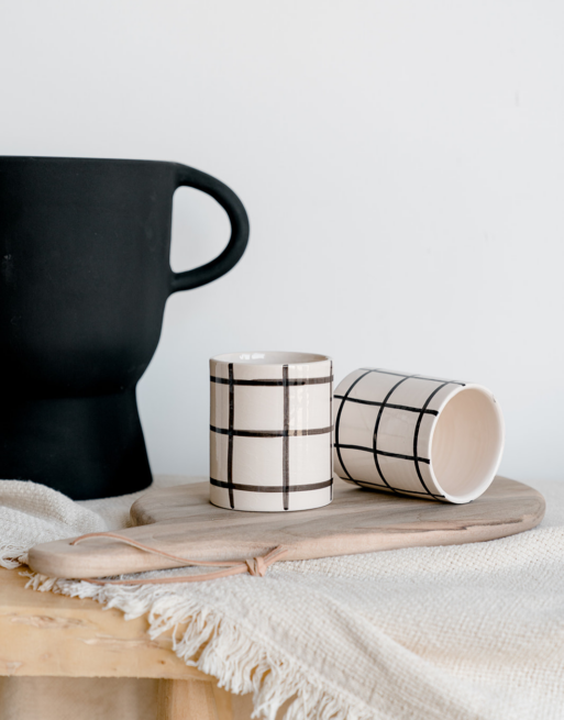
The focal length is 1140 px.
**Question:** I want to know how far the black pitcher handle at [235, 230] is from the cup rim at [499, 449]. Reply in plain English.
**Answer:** Straight-line distance, the black pitcher handle at [235, 230] to the cup rim at [499, 449]: 0.272 metres.

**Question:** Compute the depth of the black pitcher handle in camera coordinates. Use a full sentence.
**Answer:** The estimated depth of the black pitcher handle from the camera is 0.889 metres.

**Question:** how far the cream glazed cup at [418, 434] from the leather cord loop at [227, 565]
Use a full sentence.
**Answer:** Measured in 3D, the distance from the cream glazed cup at [418, 434] to the leather cord loop at [227, 565] is 0.162 metres.

